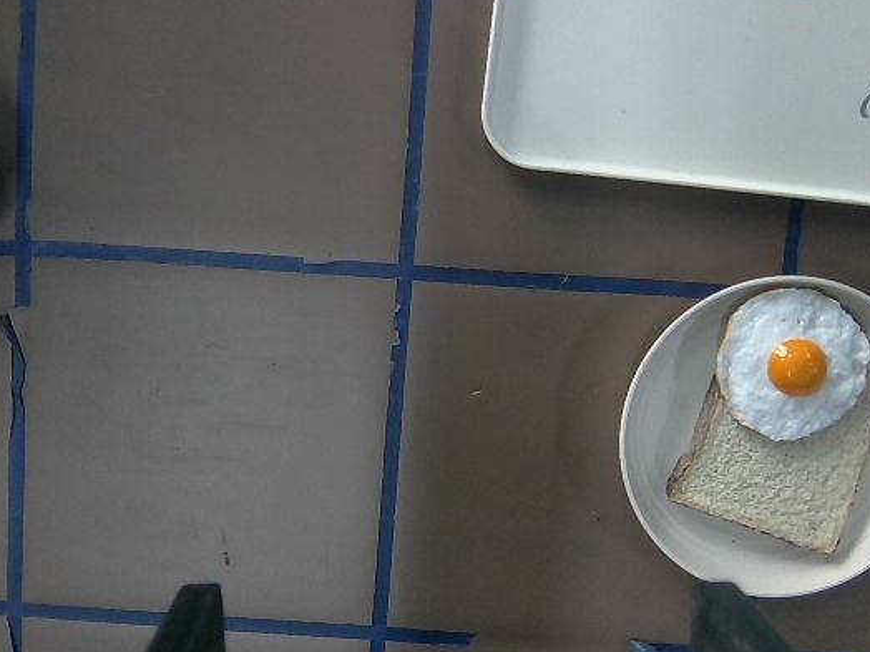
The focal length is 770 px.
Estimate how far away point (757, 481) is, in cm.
47.3
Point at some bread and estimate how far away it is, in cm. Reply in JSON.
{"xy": [787, 490], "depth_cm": 47.3}
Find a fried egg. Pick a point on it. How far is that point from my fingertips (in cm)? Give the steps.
Where the fingertips would meet: pixel (450, 601), depth ~ 16.0 cm
Fried egg: pixel (794, 352), depth ~ 45.0 cm
Forward = object depth - fingertip depth = 45.0 - 16.0 = 29.0 cm
Right of the fingertips ~ 22.3 cm
Down from the fingertips ~ -4.1 cm
Straight-line distance = sqrt(forward**2 + right**2 + down**2) = sqrt(29.0**2 + 22.3**2 + (-4.1)**2) = 36.8 cm
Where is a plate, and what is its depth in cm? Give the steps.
Pixel: (713, 548)
Edges: (768, 277), (768, 596)
Apparent span = 596 - 277 = 319 px
Physical span ~ 19.7 cm
Depth = focal length * physical span / apparent span = 770 * 19.7 / 319 = 47.6 cm
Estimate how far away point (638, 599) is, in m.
0.500
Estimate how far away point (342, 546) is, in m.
0.498
